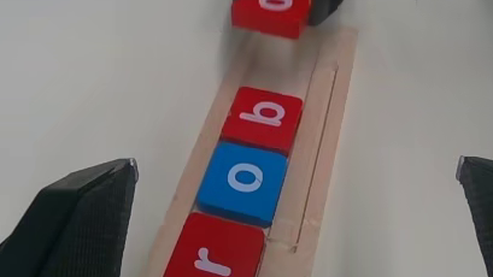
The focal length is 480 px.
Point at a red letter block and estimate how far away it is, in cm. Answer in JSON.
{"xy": [275, 9], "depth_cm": 19.5}
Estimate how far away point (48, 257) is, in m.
0.07
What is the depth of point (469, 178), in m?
0.10
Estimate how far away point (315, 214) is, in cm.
18.7
